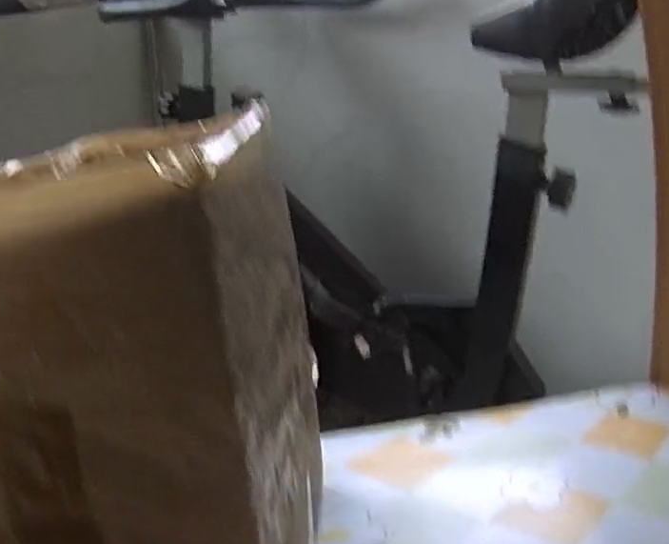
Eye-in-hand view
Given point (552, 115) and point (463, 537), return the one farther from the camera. Looks like point (552, 115).
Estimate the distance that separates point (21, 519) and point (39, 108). Around 130.6 cm, point to point.
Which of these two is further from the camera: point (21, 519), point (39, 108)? The more distant is point (39, 108).
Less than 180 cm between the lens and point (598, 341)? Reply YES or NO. YES
